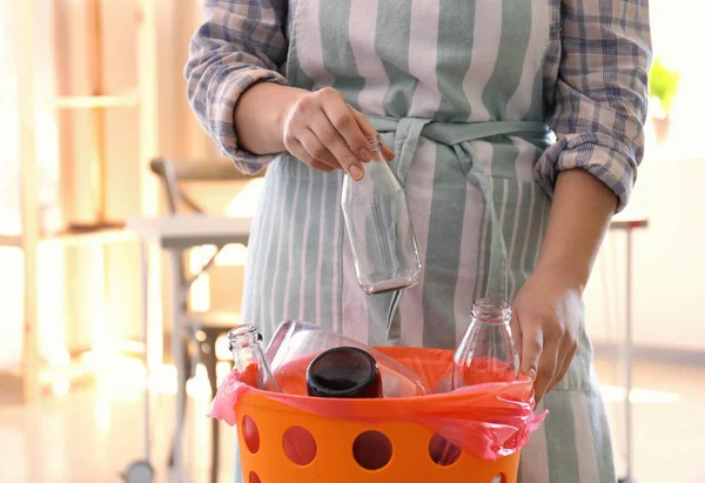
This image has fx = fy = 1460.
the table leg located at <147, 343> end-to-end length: 0.59 m
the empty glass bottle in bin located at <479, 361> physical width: 0.07 m
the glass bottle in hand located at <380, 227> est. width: 0.07 m
